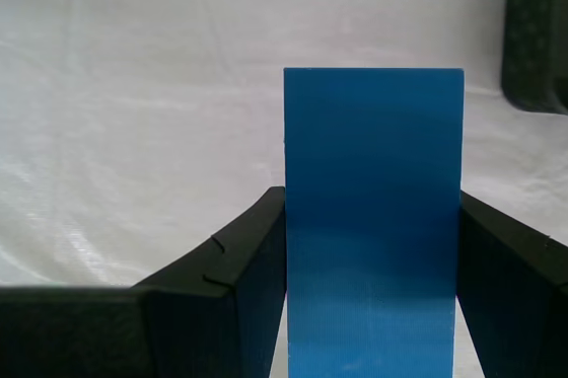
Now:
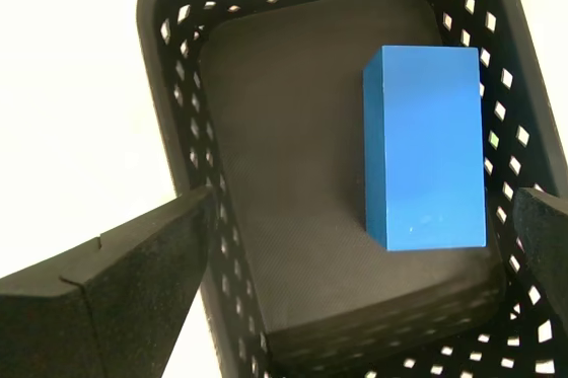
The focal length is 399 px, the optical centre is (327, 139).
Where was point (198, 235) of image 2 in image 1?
on the gripper
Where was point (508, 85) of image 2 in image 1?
out of view
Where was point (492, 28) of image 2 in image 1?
out of view
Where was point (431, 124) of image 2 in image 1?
out of view
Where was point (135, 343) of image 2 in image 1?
on the gripper
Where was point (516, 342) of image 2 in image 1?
out of view
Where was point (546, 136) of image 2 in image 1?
out of view
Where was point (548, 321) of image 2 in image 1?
out of view
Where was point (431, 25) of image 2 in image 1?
out of view
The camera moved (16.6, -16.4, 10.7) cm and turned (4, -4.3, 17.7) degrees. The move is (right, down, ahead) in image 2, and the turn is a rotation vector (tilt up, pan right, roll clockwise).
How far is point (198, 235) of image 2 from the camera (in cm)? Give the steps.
Same point in image 1: it moves with the camera, so can't triangulate
Depth ≈ 9.3 cm
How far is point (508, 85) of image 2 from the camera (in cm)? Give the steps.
Same point in image 1: out of view, so can't triangulate
Depth ≈ 16.1 cm
